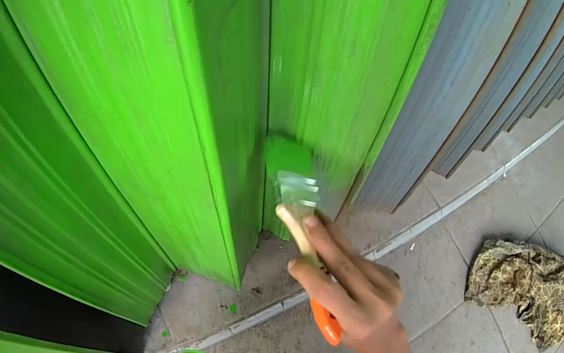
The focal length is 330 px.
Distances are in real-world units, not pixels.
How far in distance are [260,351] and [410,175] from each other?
15.33 inches

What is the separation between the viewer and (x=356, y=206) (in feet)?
2.050

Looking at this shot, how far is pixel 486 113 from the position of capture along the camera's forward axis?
1.559 feet

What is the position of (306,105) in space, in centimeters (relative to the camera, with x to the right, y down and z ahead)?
(2.2, -6.4, 28.9)

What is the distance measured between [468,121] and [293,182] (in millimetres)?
390

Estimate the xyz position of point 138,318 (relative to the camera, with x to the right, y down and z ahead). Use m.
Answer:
(-0.206, 0.203, 0.409)

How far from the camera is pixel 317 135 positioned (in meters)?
0.316

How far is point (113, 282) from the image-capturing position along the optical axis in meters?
0.315

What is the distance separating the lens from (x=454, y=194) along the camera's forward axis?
2.189 ft

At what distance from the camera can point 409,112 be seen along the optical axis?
1.280 feet

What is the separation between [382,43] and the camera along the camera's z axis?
21.1 centimetres

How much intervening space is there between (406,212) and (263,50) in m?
0.507

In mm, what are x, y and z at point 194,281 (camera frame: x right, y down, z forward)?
(-149, 179, 526)

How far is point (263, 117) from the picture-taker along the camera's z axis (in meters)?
0.314

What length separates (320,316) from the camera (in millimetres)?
220
